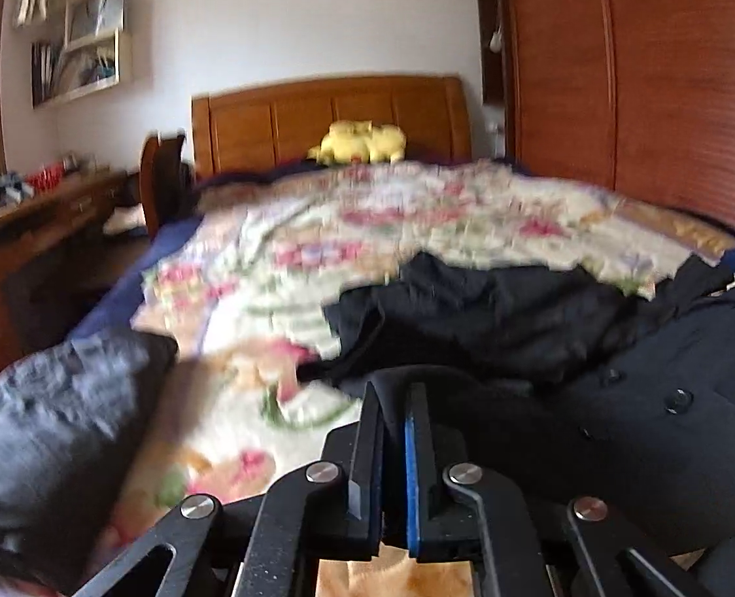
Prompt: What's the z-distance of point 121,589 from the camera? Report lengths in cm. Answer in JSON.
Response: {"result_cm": 4.4}

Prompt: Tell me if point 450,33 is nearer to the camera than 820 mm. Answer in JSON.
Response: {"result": false}

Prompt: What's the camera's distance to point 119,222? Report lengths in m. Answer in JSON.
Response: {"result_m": 1.417}

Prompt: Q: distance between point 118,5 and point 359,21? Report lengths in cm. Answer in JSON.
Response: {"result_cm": 127.0}

